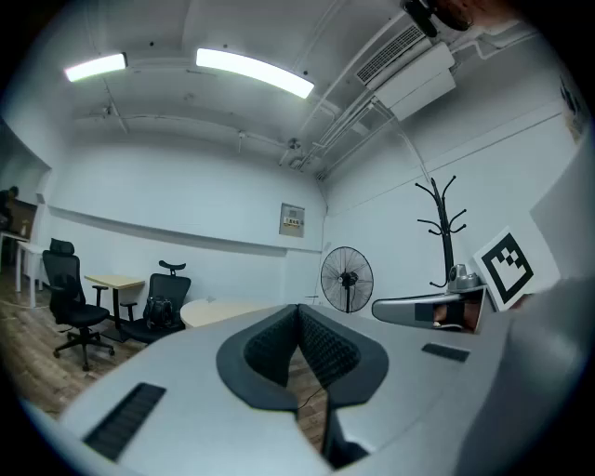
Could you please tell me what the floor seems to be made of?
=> The floor seems to be made of wood or wood-look planks.
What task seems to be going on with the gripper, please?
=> None clear; the gripper looks empty
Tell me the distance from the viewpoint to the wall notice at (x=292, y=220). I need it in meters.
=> 2.73 m
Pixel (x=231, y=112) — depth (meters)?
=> 1.90 m
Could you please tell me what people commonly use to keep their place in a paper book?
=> A bookmark
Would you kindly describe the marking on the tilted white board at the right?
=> It has a black square marker with a blocky white pattern inside.
